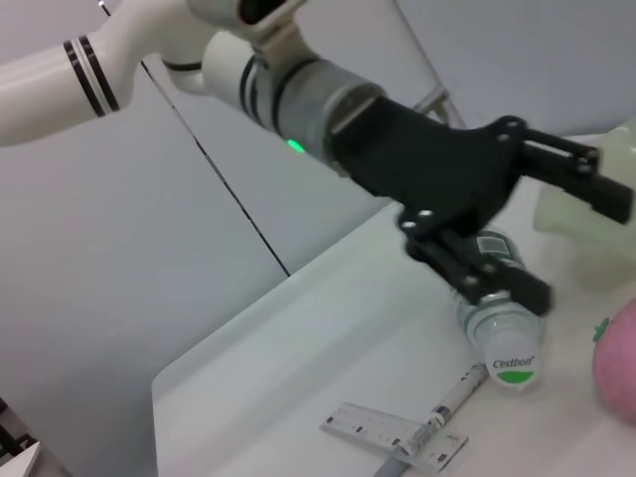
Question: Does pixel column 179, row 350 sit beyond the 40 centimeters mark from the camera? Yes or no?
Answer: Yes

Question: Say the depth of pixel column 139, row 381. (in cm) Number only.
Answer: 82.8

Question: What is the distance between pixel column 561, row 311 and pixel column 179, row 350, measured point to point? (in cm) Number only.
Answer: 56.4

Question: please estimate depth for pixel column 253, row 156
(in cm) Number only.
Answer: 85.1

Question: Is pixel column 561, row 311 nearer than 95 centimeters to the camera or not? Yes or no?
Answer: Yes

Question: Pixel column 542, row 166 and pixel column 170, row 275: which one is nearer to the camera?
Answer: pixel column 542, row 166

Question: Pixel column 501, row 304 is how far from the camera? (in cm) Number only.
Answer: 39.1

